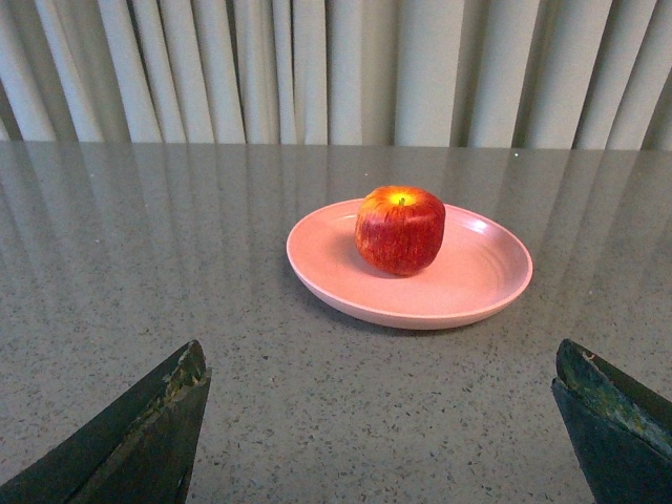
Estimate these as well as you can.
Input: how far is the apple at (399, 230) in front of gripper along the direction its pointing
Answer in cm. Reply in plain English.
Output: Measured along the approach axis, the fingertips are short of the apple at (399, 230) by 19.9 cm.
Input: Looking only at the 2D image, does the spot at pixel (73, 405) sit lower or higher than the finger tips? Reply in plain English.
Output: The spot at pixel (73, 405) is lower in the 2D image.
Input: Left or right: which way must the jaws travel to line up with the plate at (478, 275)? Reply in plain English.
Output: Relative to the end effector, the plate at (478, 275) falls on the right.
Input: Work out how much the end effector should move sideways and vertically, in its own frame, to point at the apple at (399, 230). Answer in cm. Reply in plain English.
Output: In the gripper's frame, pointing the fingers straight at the apple at (399, 230) calls for a shift of 3.8 cm right and 6.7 cm down.
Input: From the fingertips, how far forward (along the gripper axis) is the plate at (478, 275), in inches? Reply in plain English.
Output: Ignoring sideways offset, the plate at (478, 275) is ahead of the fingertips along the gripper's pointing direction by 8.4 in.
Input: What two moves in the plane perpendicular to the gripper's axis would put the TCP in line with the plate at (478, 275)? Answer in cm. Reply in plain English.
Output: The in-plane displacement from the gripper axis to the plate at (478, 275) amounts to 10.9 cm right and 11.6 cm down.
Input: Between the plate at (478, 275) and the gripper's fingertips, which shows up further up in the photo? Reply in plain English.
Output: The plate at (478, 275) is further up in the photo.
